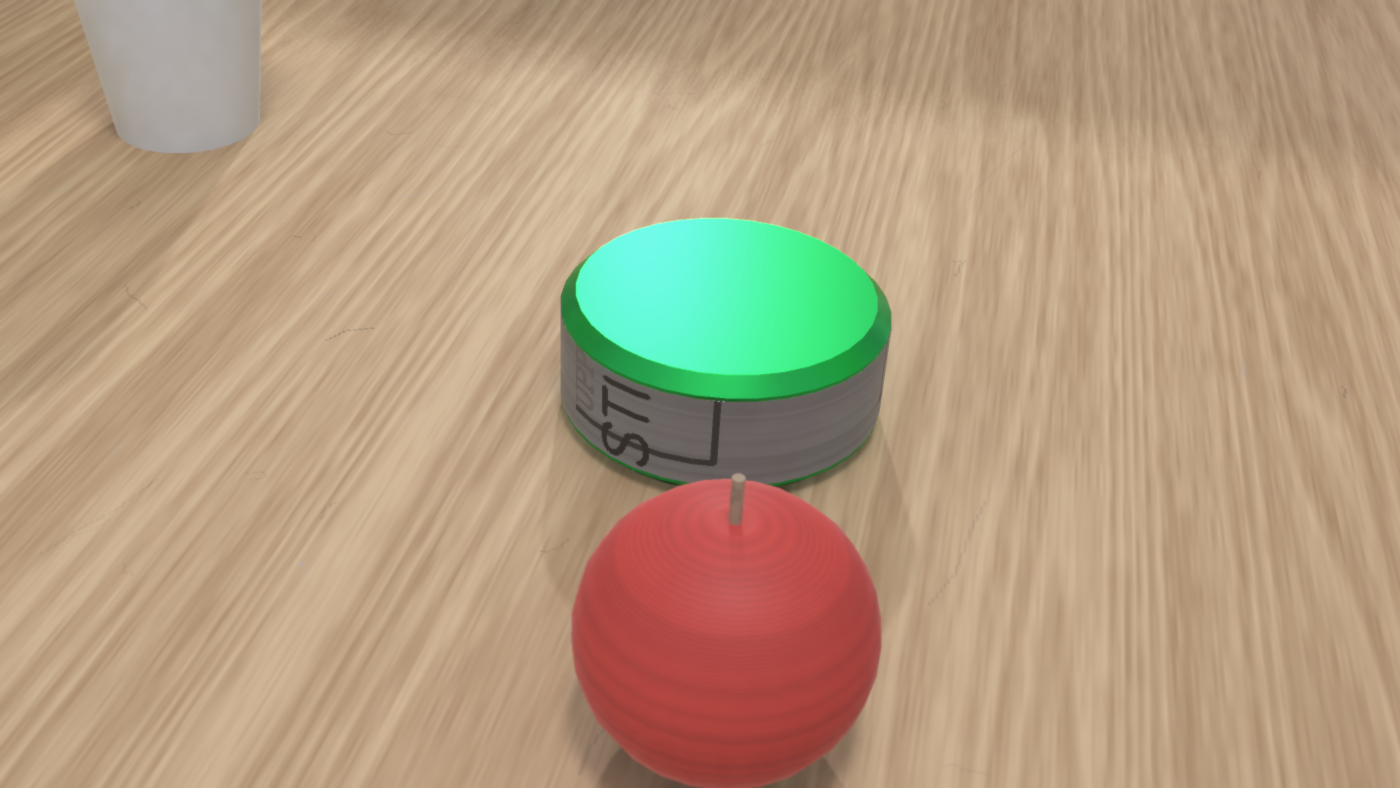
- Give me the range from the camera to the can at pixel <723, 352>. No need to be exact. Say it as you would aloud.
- thirty-seven centimetres
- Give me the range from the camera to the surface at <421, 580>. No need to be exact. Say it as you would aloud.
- thirty-five centimetres
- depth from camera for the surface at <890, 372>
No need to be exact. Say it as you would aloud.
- forty-three centimetres
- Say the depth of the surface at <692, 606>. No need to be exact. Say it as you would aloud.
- twenty-seven centimetres
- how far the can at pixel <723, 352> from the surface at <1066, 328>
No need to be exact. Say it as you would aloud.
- thirteen centimetres
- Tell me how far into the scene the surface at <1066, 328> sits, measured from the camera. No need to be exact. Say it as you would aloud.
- forty-five centimetres
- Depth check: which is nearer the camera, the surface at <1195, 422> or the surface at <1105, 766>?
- the surface at <1105, 766>
